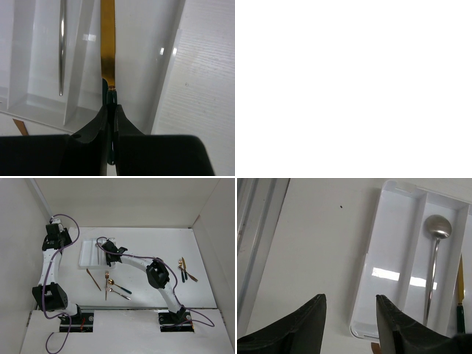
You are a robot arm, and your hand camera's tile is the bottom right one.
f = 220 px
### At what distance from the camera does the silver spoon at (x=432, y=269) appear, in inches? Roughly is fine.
15 inches

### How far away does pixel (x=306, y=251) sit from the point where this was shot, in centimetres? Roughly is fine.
37 centimetres

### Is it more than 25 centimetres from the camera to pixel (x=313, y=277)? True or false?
True

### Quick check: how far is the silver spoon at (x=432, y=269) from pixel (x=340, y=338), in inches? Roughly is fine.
8 inches

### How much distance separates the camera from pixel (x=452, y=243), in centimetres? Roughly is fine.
40 centimetres

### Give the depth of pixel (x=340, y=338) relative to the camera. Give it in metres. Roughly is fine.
0.37 metres

